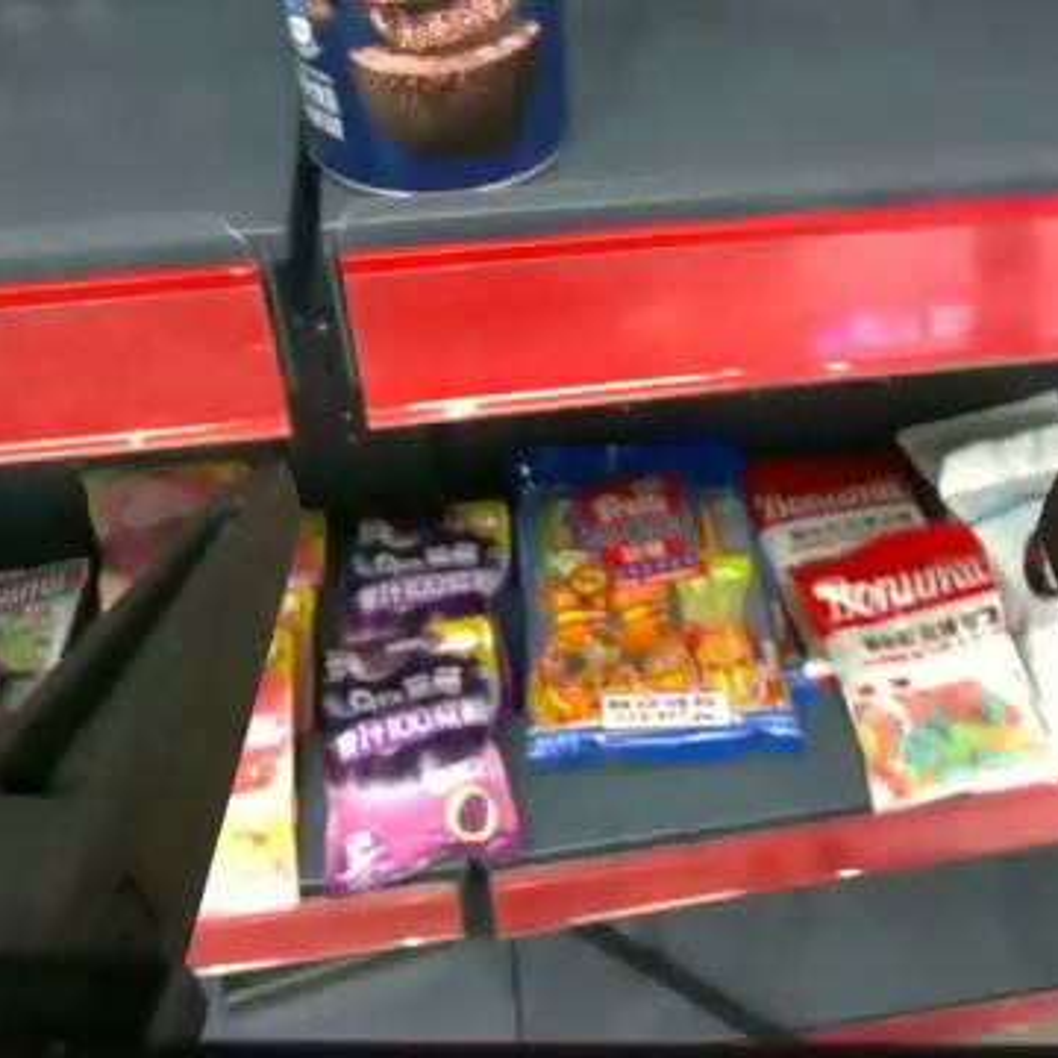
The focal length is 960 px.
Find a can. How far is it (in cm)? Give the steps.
Location: (433, 74)
Edge pixels: (304, 96), (565, 96)
Apparent size = 565 - 304 = 261 px
Actual size: about 5.9 cm
Depth = focal length * actual size / apparent size = 960 * 5.9 / 261 = 21.7 cm
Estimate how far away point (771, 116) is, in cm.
24.1
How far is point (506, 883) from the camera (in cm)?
53.9
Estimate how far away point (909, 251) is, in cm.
22.8
